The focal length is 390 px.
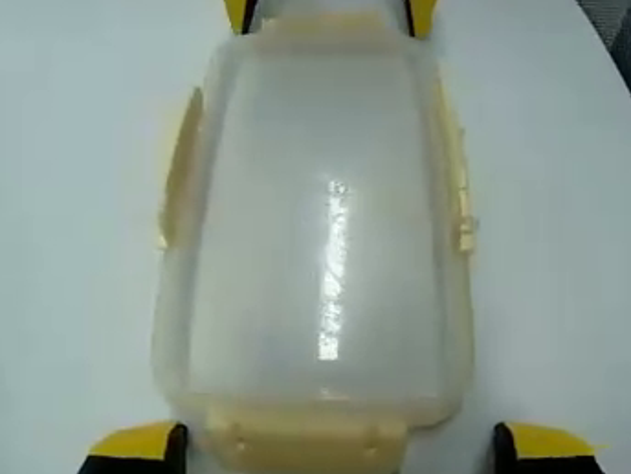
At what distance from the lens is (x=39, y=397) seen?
5.03 inches

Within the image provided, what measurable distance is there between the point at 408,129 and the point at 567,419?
5.38 inches

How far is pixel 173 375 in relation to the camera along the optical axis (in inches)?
5.09

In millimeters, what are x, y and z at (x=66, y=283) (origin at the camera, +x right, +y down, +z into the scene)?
(-111, 20, 146)

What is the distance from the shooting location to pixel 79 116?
18.3 centimetres

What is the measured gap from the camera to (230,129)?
6.59 inches

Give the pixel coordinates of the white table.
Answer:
(0, 261)

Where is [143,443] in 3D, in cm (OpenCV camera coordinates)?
(-5.1, 5.8, 9.2)

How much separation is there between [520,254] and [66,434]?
0.200 m

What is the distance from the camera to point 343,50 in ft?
0.598

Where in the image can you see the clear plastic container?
[321,243]

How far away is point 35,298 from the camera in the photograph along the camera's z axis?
14.5cm

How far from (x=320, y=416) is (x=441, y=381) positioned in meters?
0.043

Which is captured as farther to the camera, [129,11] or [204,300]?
[129,11]

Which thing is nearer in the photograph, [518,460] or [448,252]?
[518,460]

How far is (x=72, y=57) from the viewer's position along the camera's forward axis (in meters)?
0.208

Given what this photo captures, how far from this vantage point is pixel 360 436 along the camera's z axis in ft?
0.351

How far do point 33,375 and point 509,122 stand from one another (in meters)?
0.247
